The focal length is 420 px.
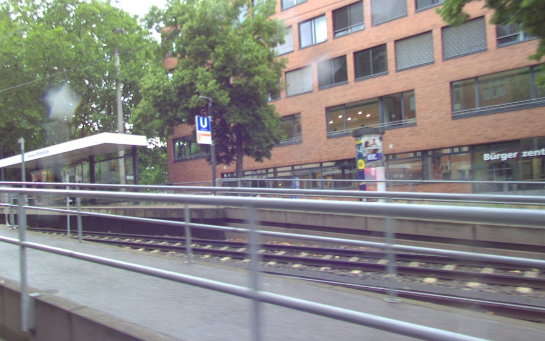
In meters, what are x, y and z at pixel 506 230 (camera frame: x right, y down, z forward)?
(4.85, 1.24, 9.40)

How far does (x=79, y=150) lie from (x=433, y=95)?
811 inches

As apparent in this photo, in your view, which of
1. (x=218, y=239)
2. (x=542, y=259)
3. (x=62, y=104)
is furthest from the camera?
(x=62, y=104)

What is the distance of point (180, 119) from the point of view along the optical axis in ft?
72.2

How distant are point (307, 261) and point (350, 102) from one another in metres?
23.7

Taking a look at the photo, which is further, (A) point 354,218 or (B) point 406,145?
(B) point 406,145

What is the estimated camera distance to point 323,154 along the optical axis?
1206 inches

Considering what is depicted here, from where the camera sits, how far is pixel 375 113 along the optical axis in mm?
34838

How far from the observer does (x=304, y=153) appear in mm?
31483

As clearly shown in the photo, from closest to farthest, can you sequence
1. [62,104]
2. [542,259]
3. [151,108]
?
[542,259] → [151,108] → [62,104]

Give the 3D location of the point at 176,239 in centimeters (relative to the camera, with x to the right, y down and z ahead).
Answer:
(-312, 216, 1321)

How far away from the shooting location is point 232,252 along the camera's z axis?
10.0 meters

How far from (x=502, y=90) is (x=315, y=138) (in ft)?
39.9

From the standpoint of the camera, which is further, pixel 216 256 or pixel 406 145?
pixel 406 145

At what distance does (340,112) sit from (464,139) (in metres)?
9.44

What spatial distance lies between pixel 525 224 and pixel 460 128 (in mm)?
18078

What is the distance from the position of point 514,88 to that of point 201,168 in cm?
2354

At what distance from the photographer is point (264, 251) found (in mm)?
10828

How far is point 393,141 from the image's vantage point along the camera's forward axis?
28058mm

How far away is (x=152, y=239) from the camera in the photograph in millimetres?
13619

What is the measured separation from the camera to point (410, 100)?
3176cm

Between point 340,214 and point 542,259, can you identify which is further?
point 340,214

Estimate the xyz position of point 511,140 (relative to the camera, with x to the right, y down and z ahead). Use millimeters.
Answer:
(13006, -1517, 24993)
